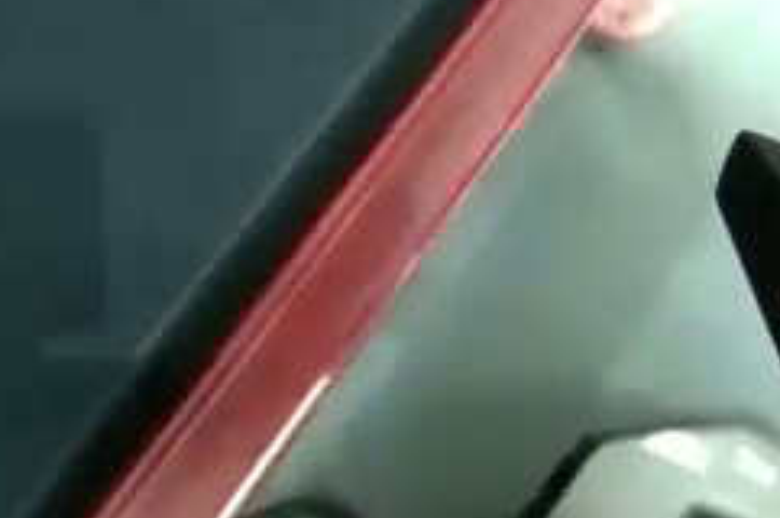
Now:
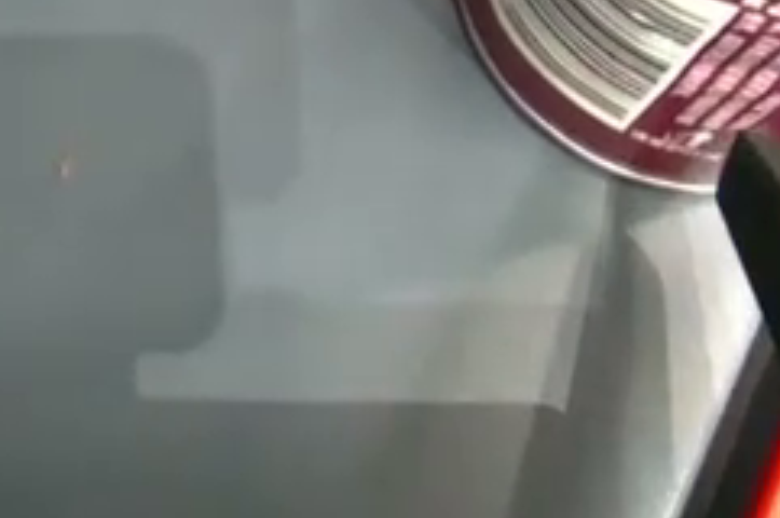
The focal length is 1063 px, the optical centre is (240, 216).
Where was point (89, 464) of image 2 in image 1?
out of view
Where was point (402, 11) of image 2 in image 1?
out of view
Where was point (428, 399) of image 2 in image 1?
out of view
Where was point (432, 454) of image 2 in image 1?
out of view
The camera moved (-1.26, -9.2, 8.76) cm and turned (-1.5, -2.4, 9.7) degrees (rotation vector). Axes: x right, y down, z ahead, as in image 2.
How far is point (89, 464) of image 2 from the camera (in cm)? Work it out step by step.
Match in image 1: out of view, so can't triangulate
Depth by eye ~ 13.6 cm
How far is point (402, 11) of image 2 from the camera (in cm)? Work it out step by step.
Match in image 1: out of view, so can't triangulate
Depth by eye ~ 15.3 cm
